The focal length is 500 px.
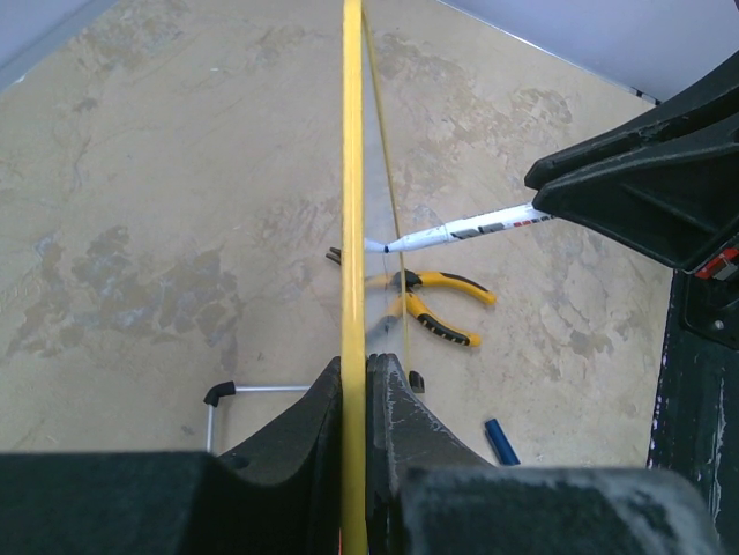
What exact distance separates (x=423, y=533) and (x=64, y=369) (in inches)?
17.03

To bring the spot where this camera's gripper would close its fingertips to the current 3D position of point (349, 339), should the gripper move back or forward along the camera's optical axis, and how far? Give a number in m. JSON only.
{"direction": "back", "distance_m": 0.022}

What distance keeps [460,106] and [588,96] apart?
19.2 centimetres

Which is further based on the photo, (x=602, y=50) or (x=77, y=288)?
(x=602, y=50)

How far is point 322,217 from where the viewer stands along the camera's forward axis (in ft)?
1.602

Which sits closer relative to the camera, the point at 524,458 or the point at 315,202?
the point at 524,458

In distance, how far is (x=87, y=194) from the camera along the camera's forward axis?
1.507 feet

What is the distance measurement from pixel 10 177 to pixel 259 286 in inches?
9.58

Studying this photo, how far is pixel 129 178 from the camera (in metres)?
0.475

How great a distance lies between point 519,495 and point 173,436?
0.395 metres

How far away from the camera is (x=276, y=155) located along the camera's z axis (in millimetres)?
514

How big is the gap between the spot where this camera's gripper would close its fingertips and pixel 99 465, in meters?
0.116

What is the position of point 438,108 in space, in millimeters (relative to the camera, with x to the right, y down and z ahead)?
(82, -200, 585)

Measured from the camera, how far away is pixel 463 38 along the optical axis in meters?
0.652

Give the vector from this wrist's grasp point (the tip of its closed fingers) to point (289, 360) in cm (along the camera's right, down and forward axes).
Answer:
(-6.6, 4.3, 27.1)

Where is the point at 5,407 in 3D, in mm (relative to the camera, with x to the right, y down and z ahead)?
(-265, 95, 370)

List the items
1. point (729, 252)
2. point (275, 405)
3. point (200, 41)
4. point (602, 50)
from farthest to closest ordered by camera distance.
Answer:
point (602, 50) > point (200, 41) > point (275, 405) > point (729, 252)

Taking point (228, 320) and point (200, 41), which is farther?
point (200, 41)

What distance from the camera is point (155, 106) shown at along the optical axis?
518mm

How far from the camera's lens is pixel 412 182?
1.728ft

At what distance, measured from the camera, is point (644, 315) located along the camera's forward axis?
1.637ft

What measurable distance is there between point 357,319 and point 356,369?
0.014m

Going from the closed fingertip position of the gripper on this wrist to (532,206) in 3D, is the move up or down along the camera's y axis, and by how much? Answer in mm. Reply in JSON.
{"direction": "up", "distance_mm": 57}

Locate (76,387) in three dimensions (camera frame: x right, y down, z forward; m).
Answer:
(-0.222, 0.084, 0.383)

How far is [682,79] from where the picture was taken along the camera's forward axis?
2.211 ft

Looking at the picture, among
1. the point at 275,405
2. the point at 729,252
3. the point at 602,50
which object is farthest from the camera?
the point at 602,50

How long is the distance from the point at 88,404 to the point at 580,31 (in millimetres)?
739
